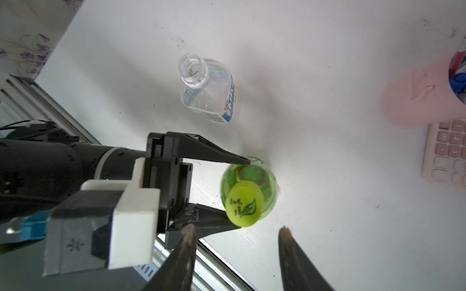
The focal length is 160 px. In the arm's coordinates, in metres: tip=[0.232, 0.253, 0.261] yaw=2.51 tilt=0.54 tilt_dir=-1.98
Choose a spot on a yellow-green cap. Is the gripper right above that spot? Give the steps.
Yellow-green cap: at (243, 207)
Going straight down, the gripper lands at: (251, 178)
Offset right in the picture ≈ 0.001 m
Offset up in the picture ≈ 0.007 m, after correcting for the viewing angle (in raw pixels, the point is below the landing spot)
Picture right, in the arm's axes = (cos(yaw), sin(yaw)) = (cos(2.51), sin(2.51)) = (-0.807, 0.590)
Picture up, in the arm's axes = (-sin(yaw), cos(yaw)) = (-0.590, -0.807)
Move = offset right · picture right + offset up · picture up = 0.001 · (-0.807, 0.590) + 0.007 · (-0.590, -0.807) = (-0.005, -0.005) m
New position = tip + move = (0.232, 0.253) + (-0.005, -0.005) = (0.227, 0.248) m
Length of the move = √((-0.005)² + (-0.005)²) = 0.007 m
Lined up (within 0.02 m)? 0.007 < 0.02, so yes
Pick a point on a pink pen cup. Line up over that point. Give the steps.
Pink pen cup: at (424, 98)
Going straight down, the gripper lands at: (251, 178)
Offset right in the picture ≈ 0.269 m
Offset up in the picture ≈ 0.130 m
Picture right, in the arm's axes = (cos(yaw), sin(yaw)) = (cos(2.51), sin(2.51)) = (-0.807, 0.590)
Picture up, in the arm's axes = (-sin(yaw), cos(yaw)) = (-0.590, -0.807)
Move = offset right · picture right + offset up · picture up = 0.269 · (-0.807, 0.590) + 0.130 · (-0.590, -0.807) = (-0.294, 0.054) m
New position = tip + move = (0.232, 0.253) + (-0.294, 0.054) = (-0.062, 0.307) m
Length of the move = √((-0.294)² + 0.054²) = 0.299 m
Lined up before the move (within 0.02 m)? 0.299 ≥ 0.02, so no
